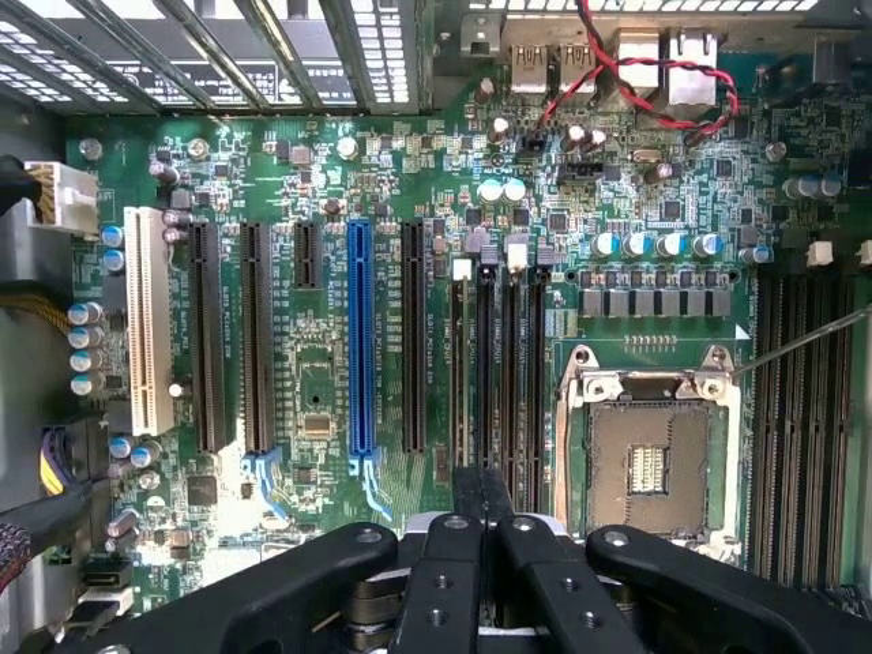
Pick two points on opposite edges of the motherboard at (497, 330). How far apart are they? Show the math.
True size ≈ 30.2 cm
Endpoints: (77, 345), (829, 319)
Size in pixels = sqrt((829 - 77)^2 + (345 - 319)^2) = 752 px
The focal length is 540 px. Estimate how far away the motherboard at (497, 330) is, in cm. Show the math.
Depth = focal length * true size / size in pixels = 540 * 30.2 / 752 = 21.7 cm
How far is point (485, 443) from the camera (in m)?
0.219
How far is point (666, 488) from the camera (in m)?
0.222
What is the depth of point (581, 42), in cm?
19.3
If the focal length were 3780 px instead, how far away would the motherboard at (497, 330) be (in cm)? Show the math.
Depth = focal length * true size / size in pixels = 3780 * 30.2 / 752 = 151.8 cm
